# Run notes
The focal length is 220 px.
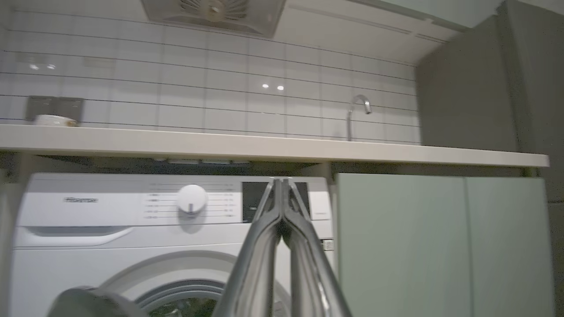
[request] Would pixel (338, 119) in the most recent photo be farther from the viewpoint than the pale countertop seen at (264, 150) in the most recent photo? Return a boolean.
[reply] true
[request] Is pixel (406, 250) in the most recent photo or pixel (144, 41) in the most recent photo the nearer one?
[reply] pixel (406, 250) in the most recent photo
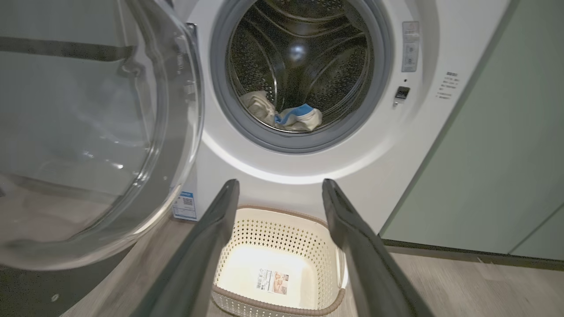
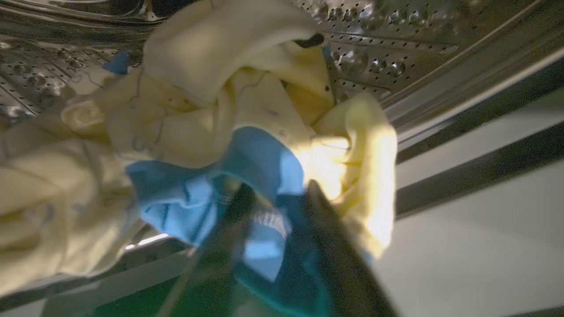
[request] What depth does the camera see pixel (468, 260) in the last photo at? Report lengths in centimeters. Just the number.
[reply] 43.8
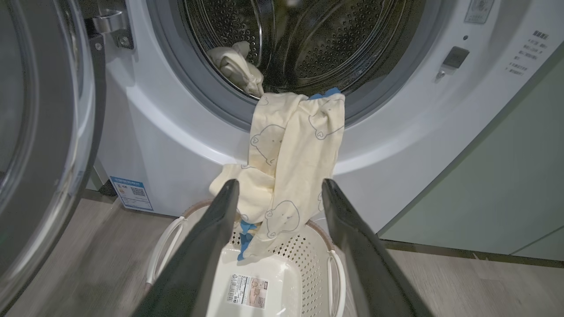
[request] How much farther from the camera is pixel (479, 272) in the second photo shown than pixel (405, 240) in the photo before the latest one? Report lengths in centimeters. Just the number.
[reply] 21.7
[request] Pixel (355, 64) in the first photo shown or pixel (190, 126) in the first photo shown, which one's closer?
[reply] pixel (190, 126) in the first photo shown
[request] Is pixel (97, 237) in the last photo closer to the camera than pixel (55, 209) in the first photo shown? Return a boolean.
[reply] false
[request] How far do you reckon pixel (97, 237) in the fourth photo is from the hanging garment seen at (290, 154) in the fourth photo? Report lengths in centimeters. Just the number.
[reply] 49.9
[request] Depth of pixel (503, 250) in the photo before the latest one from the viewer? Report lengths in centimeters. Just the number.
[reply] 45.3
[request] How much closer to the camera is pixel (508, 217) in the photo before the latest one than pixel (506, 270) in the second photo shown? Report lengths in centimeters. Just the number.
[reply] 18.9
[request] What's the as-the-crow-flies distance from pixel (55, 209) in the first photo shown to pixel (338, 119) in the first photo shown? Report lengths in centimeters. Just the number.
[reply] 93.7
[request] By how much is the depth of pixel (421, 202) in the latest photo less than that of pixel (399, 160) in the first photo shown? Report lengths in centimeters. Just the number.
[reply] 6.9
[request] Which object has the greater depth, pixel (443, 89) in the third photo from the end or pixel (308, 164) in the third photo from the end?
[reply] pixel (308, 164) in the third photo from the end
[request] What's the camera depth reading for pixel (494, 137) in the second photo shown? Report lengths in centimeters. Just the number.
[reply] 41.1
